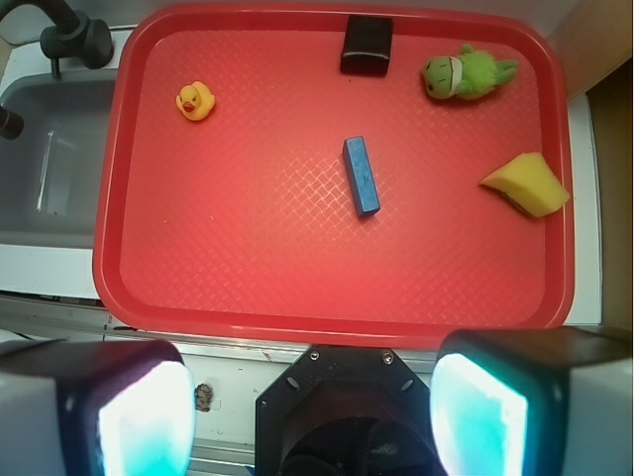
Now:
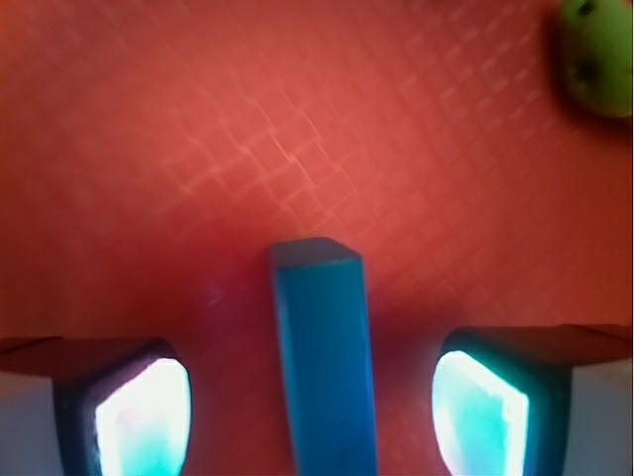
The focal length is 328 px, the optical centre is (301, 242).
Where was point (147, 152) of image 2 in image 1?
[305, 133]
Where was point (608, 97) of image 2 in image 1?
[438, 93]
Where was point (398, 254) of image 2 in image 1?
[380, 152]
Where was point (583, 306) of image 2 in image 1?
[458, 165]
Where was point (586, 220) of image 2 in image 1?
[451, 135]
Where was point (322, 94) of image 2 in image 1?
[350, 112]
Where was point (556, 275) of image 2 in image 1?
[441, 155]
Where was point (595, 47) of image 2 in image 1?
[429, 79]
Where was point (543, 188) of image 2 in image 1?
[429, 127]
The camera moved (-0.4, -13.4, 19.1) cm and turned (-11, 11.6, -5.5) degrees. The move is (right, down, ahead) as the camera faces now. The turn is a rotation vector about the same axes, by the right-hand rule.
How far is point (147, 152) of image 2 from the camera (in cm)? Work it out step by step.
Same point in image 1: (305, 133)
Lens distortion: small
Corrected for the turn = (305, 133) rotated by (11, -11.6, 5.5) degrees = (250, 52)
Shift in x = 250 - 147 = 103 px
Pixels from centre = 250 - 301 = -51 px
Depth = (focal length * move right - pixels from centre * move ahead) / shift = (328 * (-0.4) - (-51) * 19.1) / 103 = (-131.2 - (-974.1)) / 103 = 842.9 / 103 = 8.2 cm
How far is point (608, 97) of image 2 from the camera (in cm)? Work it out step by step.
Same point in image 1: (438, 93)
Lens distortion: too large to triangulate
Depth ≈ 7.7 cm
